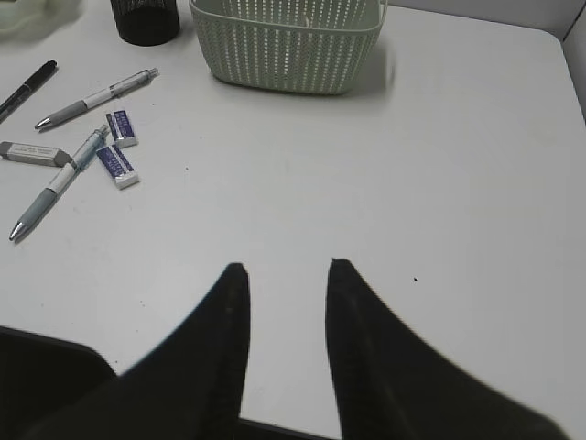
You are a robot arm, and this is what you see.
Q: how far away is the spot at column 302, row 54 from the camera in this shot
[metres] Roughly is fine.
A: 0.47 m or so.
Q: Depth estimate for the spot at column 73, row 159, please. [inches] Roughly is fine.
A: The camera is 17 in from the spot at column 73, row 159.
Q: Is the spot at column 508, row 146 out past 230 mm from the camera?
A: yep
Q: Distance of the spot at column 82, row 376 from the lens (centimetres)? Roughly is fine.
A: Approximately 32 cm.
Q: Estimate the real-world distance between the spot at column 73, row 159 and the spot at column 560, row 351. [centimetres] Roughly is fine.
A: Roughly 45 cm.
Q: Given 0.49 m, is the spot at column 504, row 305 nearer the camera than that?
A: yep
